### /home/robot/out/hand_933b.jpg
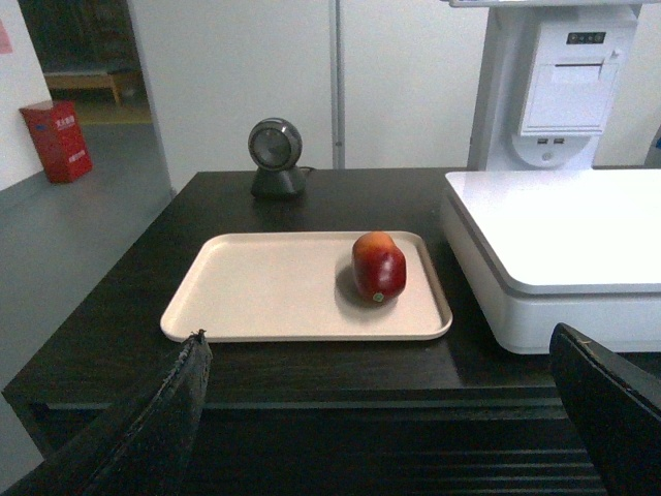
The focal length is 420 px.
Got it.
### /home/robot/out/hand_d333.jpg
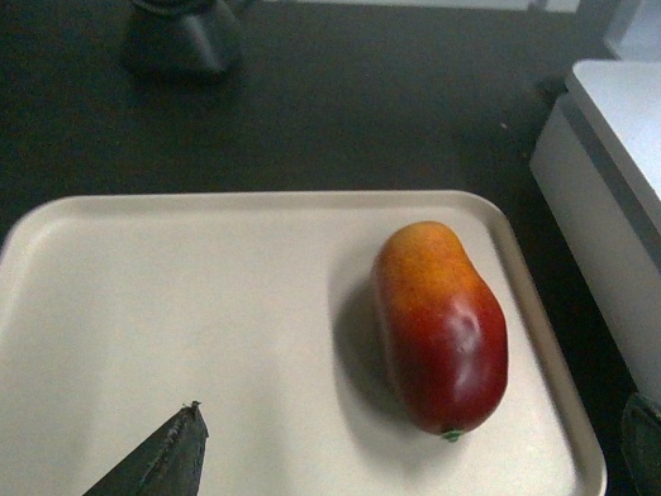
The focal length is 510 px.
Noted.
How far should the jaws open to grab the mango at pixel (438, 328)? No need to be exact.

~6 cm

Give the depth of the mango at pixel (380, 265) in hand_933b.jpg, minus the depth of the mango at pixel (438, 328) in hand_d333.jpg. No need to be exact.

22 cm

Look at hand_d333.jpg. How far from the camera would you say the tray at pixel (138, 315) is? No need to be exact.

~28 cm

